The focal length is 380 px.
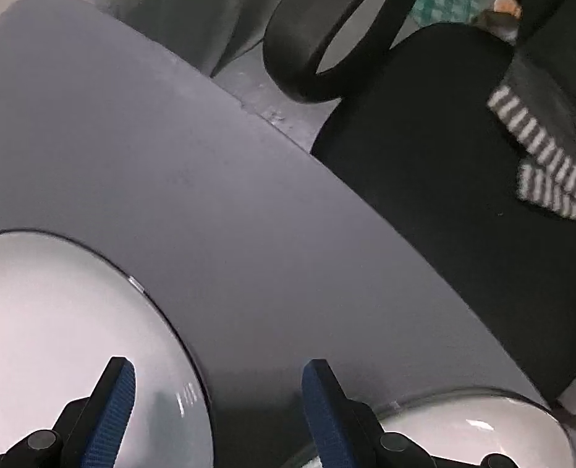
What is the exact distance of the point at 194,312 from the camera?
151 millimetres

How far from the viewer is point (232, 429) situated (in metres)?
0.15

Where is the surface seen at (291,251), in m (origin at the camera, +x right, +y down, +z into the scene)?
(0.001, 0.007, 0.155)

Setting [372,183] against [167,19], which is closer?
[372,183]

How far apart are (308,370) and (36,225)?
0.14 metres

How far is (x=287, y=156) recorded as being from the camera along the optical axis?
0.16 meters

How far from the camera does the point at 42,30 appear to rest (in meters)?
0.16

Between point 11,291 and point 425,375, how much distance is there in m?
0.19

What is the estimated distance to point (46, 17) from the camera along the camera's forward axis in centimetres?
16.2

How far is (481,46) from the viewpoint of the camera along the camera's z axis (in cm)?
39.1

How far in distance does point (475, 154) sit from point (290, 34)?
10.01 inches

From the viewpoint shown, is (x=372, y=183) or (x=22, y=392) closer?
(x=22, y=392)

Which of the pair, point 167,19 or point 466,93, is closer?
point 466,93

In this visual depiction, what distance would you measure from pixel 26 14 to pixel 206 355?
8.78 inches

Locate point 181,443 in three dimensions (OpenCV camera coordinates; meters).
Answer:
(-0.039, 0.081, 0.127)

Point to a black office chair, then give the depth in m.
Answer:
(450, 139), 0.381 m

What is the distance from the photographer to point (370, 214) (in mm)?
157

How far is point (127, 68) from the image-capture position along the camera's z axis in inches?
6.30
